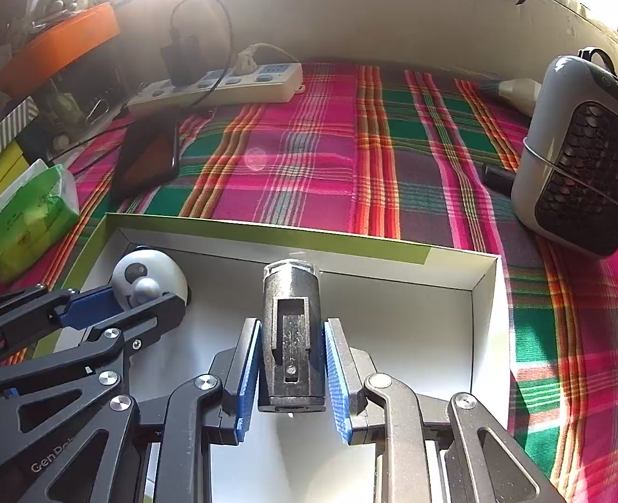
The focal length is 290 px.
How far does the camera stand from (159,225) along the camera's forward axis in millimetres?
161

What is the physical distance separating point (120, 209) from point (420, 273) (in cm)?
24.4

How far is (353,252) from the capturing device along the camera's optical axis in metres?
0.140

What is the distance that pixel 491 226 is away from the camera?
174 mm

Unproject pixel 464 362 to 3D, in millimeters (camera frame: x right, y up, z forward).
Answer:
(82, -57, 125)

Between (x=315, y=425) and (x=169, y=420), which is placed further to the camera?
(x=315, y=425)

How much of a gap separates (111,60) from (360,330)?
1.954 ft

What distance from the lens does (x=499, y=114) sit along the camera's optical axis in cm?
26.8

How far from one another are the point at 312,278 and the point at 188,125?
26.5 centimetres

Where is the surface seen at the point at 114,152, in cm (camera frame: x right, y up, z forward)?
(-24.2, 12.7, 28.4)

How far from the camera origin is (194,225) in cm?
15.3

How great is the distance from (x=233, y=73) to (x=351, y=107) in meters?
0.167

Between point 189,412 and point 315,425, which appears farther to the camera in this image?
point 315,425

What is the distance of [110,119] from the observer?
1.201 ft

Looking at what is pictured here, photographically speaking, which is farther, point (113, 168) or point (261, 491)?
point (113, 168)

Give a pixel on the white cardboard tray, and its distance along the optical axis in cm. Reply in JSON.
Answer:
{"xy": [488, 305], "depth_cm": 12.0}

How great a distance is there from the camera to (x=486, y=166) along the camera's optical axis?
200 millimetres

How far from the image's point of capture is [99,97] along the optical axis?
14.20 inches
